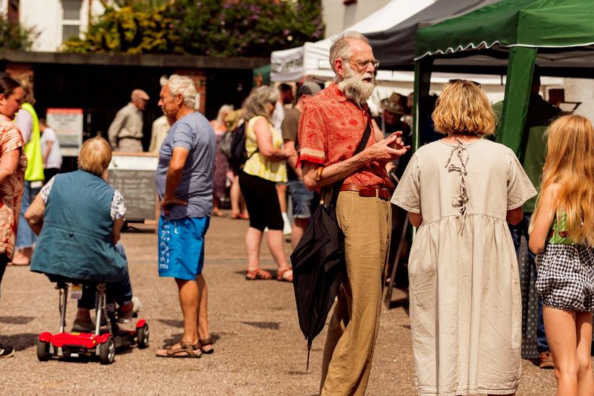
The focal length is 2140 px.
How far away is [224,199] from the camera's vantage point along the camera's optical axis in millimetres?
39593

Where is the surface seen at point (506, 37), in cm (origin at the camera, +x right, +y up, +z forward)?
(147, 113, 1502)

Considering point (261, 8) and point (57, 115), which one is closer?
point (57, 115)

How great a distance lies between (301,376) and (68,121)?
86.0 feet

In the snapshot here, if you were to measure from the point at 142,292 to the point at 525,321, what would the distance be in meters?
5.89

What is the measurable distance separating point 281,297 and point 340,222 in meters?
9.15

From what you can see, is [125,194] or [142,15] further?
[142,15]

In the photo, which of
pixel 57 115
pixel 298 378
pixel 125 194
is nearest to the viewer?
pixel 298 378

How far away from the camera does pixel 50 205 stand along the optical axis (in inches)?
554

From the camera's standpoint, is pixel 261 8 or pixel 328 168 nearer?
pixel 328 168

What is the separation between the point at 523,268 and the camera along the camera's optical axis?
15474 millimetres

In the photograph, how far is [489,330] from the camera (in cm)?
980

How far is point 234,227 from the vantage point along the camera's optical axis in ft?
108

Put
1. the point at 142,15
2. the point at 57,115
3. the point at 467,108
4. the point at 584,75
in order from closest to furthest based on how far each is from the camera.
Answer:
the point at 467,108
the point at 584,75
the point at 57,115
the point at 142,15

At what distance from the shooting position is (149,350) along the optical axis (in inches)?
597

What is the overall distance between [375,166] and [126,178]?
2116 centimetres

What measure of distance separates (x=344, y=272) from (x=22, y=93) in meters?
4.63

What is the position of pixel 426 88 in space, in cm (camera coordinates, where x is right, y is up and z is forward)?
(111, 94, 1826)

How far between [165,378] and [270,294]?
22.1 feet

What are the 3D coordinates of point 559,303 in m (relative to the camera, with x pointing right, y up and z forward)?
(1.23, -0.49, 10.01)

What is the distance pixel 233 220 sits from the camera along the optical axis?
35691 millimetres

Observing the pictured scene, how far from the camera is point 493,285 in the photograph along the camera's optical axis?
9.82m

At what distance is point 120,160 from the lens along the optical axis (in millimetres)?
31675
